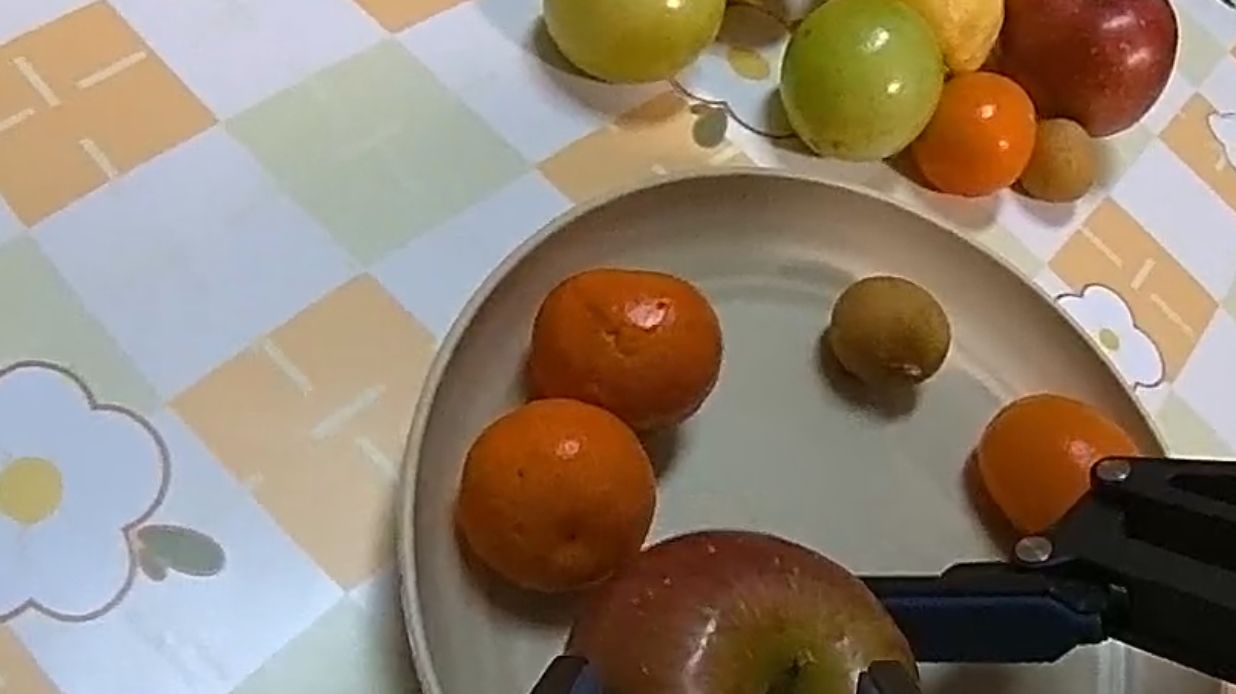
Prompt: Suppose the small tan fruit near <887, 330> and the red apple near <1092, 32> switched positions. On which side of the red apple would the small tan fruit near <887, 330> then be, right or left?
A) right B) left
Response: A)

Prompt: Would pushing the small tan fruit near <887, 330> away from the red apple send it rightward in this image?
A) yes B) no
Response: B)

Prompt: If a gripper carried one of them right in front of its camera, which would leave less of the scene visible, the red apple or the small tan fruit near <887, 330>?
A) the small tan fruit B) the red apple
Response: B)

